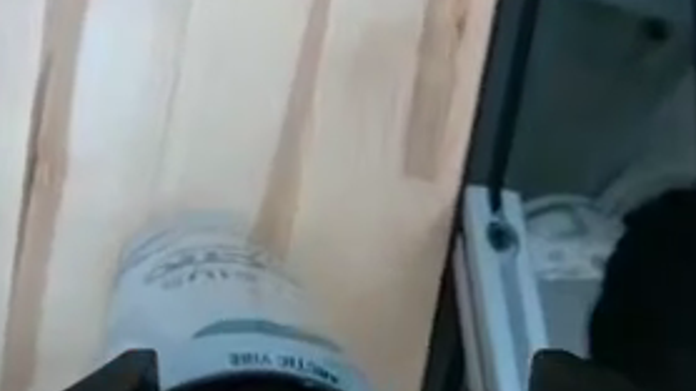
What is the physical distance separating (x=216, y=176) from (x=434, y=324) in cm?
10.2

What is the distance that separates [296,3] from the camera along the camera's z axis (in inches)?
12.32

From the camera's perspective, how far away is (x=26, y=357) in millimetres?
293

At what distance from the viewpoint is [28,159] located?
0.283m

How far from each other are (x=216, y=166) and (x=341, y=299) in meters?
0.070

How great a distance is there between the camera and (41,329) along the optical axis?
0.966 ft

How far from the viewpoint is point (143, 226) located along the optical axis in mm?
303

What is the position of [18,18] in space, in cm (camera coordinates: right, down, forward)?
(-11.4, -6.1, 27.5)

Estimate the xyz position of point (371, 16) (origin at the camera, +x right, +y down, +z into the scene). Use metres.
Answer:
(0.008, -0.064, 0.299)

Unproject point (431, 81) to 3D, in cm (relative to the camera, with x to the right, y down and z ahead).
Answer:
(3.0, -4.1, 30.4)

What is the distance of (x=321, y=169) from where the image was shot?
1.004 feet

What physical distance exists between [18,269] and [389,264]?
139 mm

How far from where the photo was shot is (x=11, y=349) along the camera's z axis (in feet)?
0.954

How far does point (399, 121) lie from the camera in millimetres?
306

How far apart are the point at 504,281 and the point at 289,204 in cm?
9.0

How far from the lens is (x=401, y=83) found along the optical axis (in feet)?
0.996

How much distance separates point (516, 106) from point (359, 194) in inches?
2.54
